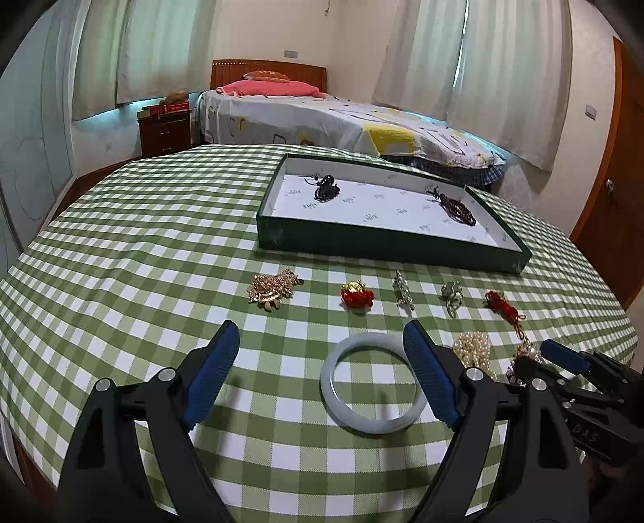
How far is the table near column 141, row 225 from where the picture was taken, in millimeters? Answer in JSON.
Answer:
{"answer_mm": 235}
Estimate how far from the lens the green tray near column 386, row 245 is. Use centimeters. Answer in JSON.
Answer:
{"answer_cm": 22.5}
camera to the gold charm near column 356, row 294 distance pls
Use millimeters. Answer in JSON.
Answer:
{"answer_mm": 181}
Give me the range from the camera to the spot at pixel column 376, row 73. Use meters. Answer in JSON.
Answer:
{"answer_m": 1.895}
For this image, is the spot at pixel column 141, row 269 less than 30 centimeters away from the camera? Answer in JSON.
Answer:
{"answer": true}
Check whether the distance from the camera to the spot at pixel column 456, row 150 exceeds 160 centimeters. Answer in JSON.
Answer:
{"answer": false}
